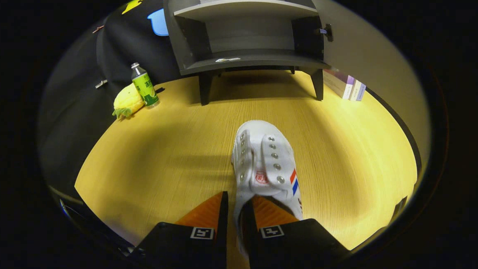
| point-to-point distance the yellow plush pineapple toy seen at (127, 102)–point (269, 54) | 52.0 cm |
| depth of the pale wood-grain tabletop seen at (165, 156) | 22.6 cm |
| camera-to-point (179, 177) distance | 19.2 cm |
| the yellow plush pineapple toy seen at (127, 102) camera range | 37.2 cm |
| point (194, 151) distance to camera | 22.8 cm |
